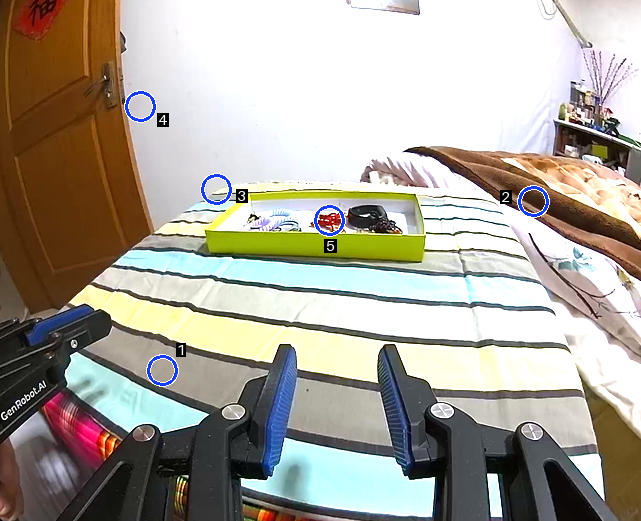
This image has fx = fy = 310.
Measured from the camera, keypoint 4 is 1120 mm away.
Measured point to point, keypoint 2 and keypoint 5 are 534 mm apart.
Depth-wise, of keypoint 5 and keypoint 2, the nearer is keypoint 5.
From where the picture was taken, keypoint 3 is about 1421 mm away.
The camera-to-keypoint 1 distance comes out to 222 mm.
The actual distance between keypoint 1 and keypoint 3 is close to 1334 mm.
